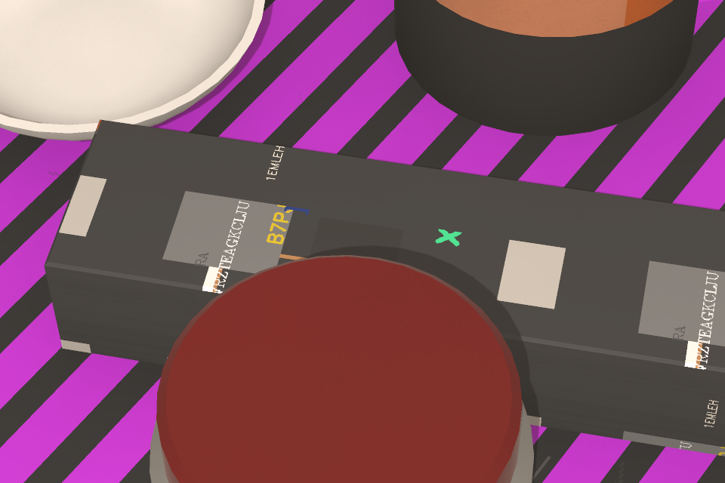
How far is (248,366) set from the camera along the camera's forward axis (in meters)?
0.41

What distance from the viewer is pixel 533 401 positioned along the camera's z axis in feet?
1.73

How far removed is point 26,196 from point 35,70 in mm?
44

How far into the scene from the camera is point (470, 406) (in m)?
0.40

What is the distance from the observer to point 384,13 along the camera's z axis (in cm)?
62.6

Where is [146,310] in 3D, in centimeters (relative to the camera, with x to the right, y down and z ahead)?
(-5.4, 1.7, 53.0)

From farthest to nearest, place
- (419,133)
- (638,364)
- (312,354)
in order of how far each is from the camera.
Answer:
(419,133) → (638,364) → (312,354)

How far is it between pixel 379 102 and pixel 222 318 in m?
0.20

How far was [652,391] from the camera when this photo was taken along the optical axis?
51.2cm

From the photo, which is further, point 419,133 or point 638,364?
point 419,133

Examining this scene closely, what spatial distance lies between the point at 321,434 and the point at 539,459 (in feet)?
0.47

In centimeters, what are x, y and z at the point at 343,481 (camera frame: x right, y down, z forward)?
(-0.4, 4.4, 39.1)

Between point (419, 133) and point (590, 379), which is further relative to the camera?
point (419, 133)

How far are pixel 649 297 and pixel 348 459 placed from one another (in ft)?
0.47

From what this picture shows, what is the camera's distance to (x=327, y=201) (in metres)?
0.53

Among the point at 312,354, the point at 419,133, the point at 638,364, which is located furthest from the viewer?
the point at 419,133

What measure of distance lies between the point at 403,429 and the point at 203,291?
0.13 meters

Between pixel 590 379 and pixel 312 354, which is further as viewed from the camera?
pixel 590 379

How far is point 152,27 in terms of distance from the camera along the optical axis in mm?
619

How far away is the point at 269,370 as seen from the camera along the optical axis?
40.7 centimetres

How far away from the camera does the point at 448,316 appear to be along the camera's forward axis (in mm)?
414

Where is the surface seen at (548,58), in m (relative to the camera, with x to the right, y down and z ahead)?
(0.050, -0.050, 0.571)

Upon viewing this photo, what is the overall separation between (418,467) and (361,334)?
0.106 ft
